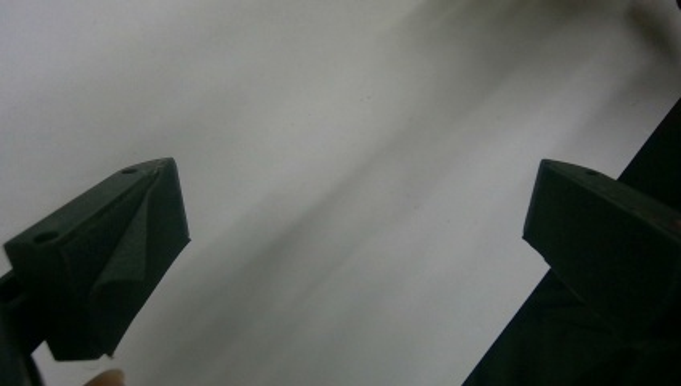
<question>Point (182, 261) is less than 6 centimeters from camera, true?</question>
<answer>no</answer>
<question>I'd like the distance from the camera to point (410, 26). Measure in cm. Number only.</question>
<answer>15.8</answer>
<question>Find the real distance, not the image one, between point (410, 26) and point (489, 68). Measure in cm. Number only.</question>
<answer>4.4</answer>
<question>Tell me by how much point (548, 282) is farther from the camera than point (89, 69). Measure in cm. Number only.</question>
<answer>5.8</answer>
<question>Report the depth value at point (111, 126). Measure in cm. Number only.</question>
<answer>12.2</answer>
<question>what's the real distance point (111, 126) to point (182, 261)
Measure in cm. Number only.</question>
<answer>5.4</answer>
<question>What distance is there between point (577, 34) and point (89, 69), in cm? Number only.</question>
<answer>23.0</answer>
